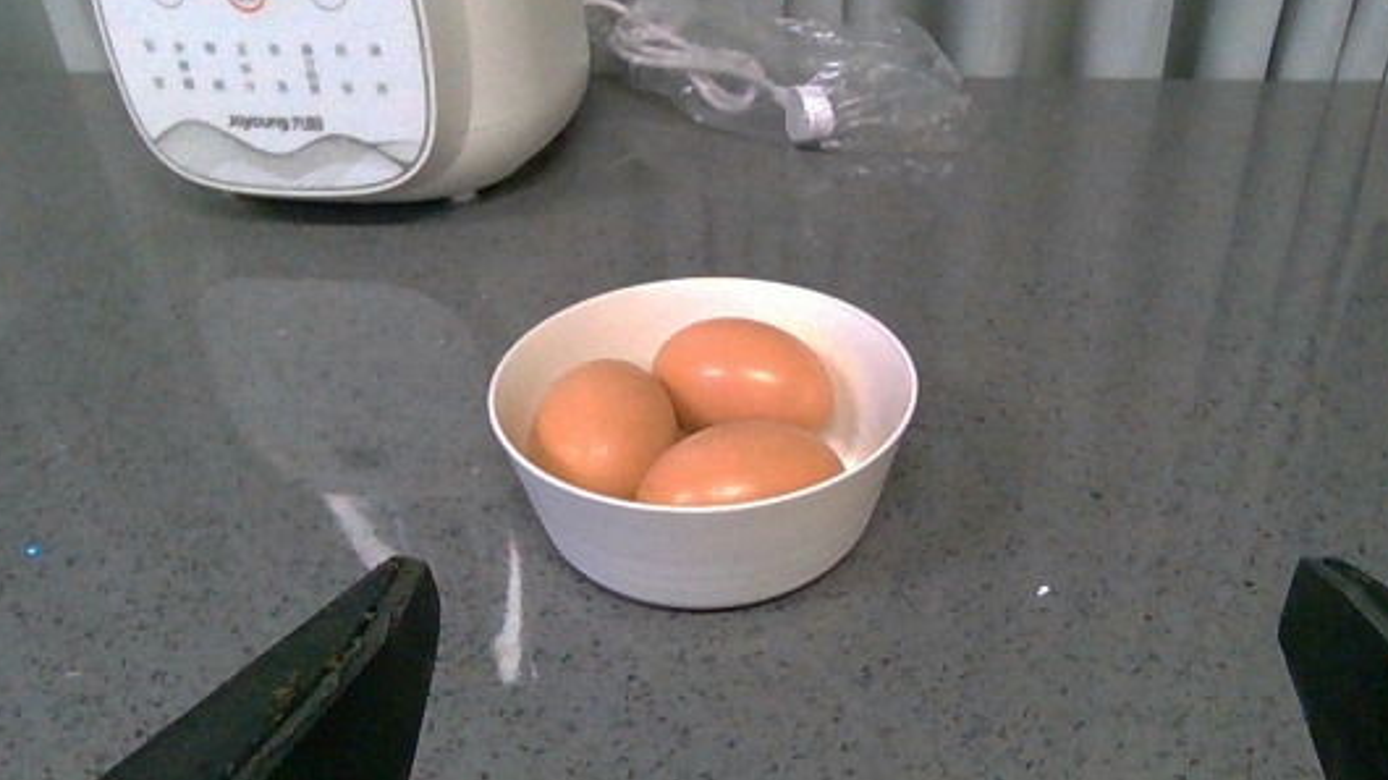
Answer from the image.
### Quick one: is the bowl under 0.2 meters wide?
Yes.

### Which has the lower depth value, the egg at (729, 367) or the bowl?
Of the egg at (729, 367) and the bowl, the lower depth value goes to the bowl.

